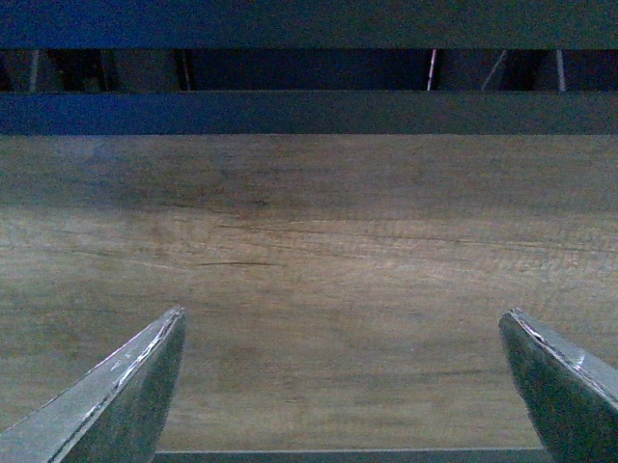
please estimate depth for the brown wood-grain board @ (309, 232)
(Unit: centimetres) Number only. 30.8
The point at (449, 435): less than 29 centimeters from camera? no
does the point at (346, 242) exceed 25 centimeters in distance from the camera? yes
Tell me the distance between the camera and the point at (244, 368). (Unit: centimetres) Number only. 37.6
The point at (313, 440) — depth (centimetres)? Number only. 42.7
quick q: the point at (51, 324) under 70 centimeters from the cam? yes
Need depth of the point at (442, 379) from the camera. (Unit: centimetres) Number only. 37.9
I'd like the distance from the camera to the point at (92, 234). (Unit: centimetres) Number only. 30.9
